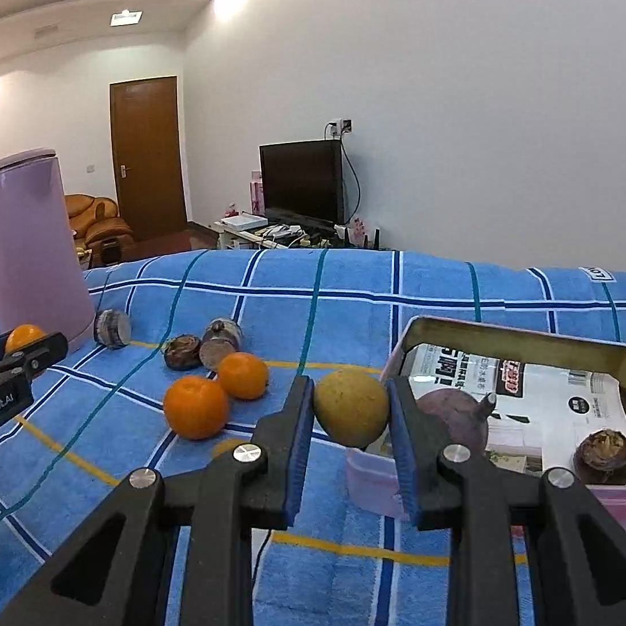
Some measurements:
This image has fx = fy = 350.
In reality, the yellow-green fruit @ (351, 407) is 2.5 centimeters wide.
In this photo, of the yellow-green fruit @ (351, 407) and the brown fruit @ (606, 455), the more distant one is the brown fruit.
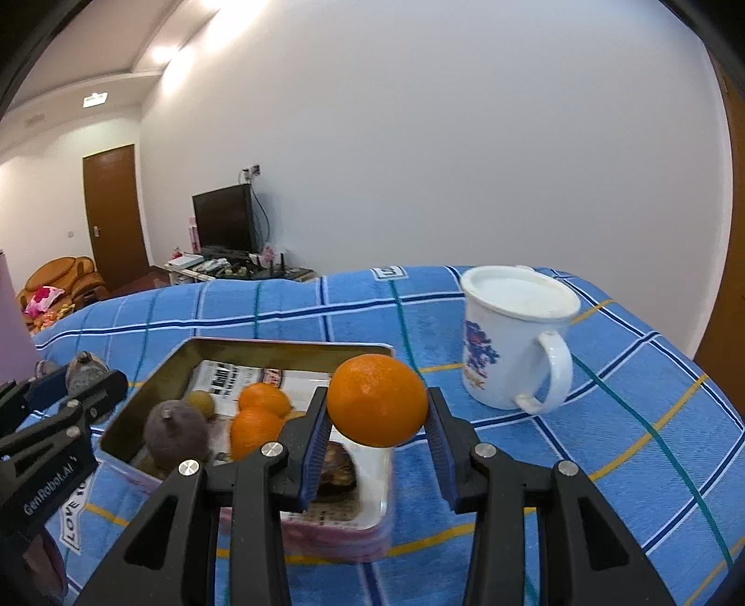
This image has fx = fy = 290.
In reality, the orange is 3.8 centimeters wide.
In this photo, of the orange and the purple fruit @ (175, 431), the more distant one is the purple fruit.
